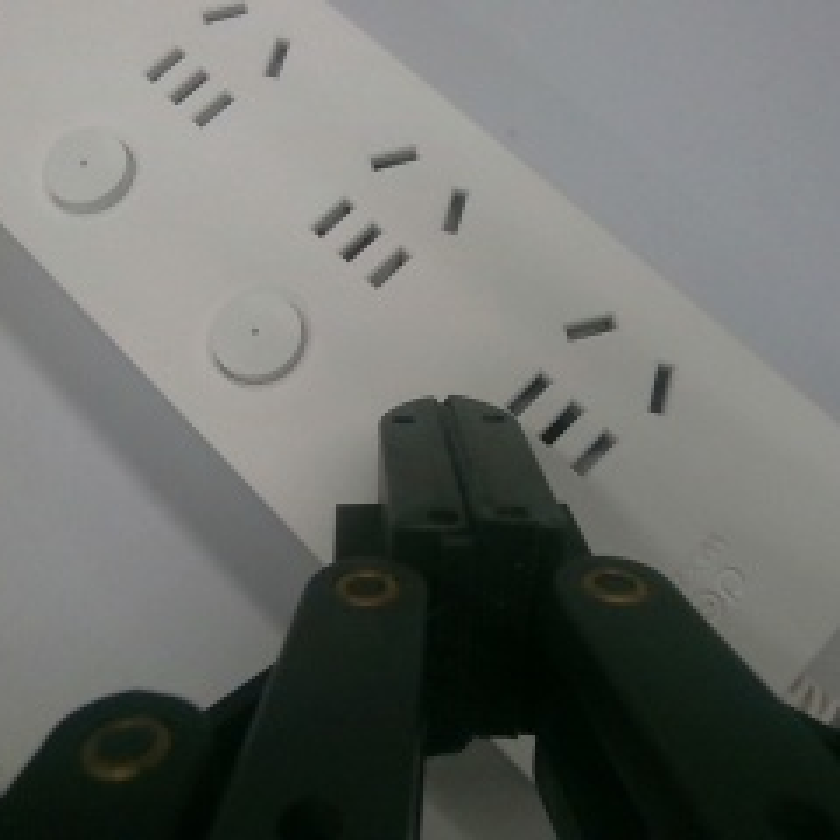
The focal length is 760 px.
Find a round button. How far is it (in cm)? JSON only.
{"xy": [257, 341], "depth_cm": 11.6}
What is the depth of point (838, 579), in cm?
10.3
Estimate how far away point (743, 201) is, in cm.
15.4
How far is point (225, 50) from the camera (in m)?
0.131
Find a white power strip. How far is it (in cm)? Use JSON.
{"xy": [323, 257], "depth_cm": 12.0}
